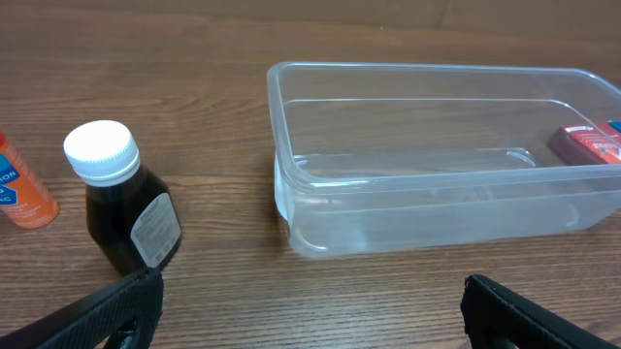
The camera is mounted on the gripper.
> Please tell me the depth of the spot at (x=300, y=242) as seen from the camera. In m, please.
About 0.234m
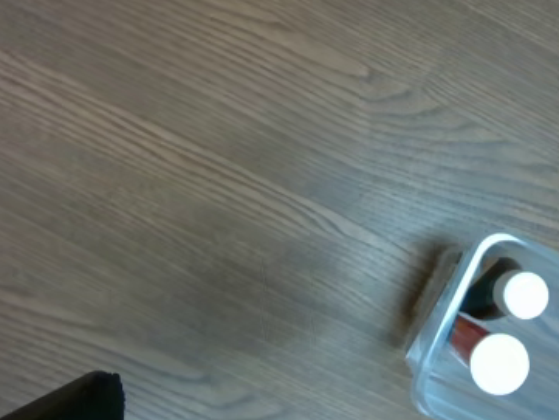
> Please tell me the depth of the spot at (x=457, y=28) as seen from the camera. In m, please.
About 0.417m
